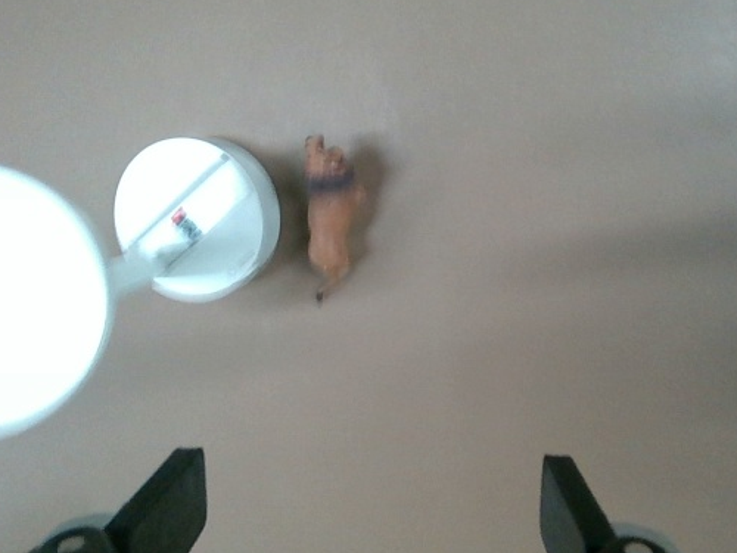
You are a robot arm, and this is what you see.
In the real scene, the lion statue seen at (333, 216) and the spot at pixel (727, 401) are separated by 327 mm, point to point.
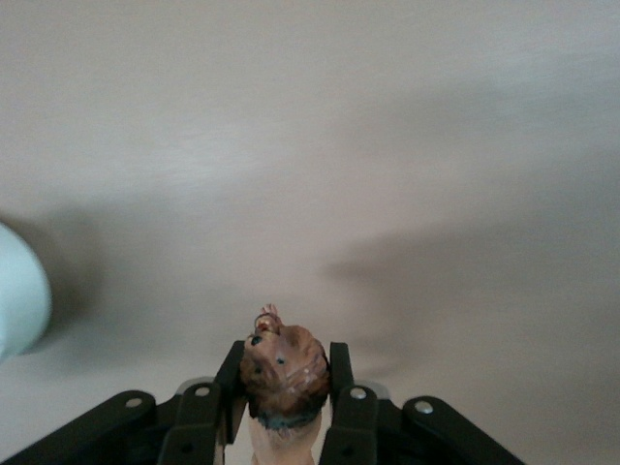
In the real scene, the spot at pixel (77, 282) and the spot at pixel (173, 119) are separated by 139 mm, point to point.
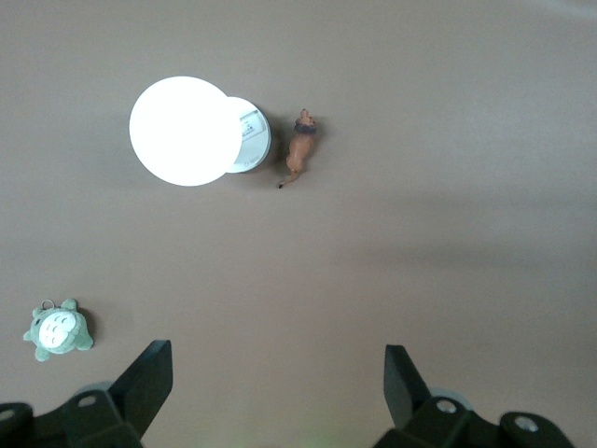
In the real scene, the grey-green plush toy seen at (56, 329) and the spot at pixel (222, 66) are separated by 524 mm, point to point.
